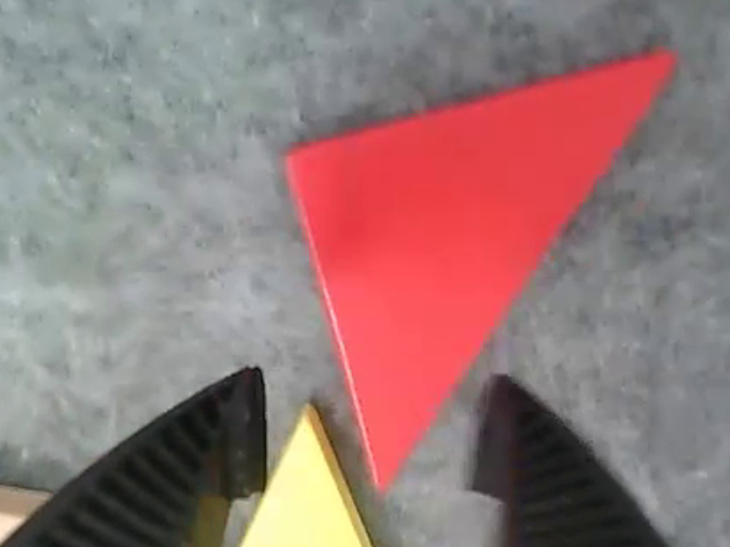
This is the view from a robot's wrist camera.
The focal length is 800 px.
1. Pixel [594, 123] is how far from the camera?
14.7 cm.
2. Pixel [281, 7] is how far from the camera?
14.2 cm.
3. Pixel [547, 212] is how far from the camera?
15.2 cm.
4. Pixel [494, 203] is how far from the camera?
15.1 cm.
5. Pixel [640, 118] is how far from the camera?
14.8 cm.
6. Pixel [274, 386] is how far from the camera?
16.2 cm.
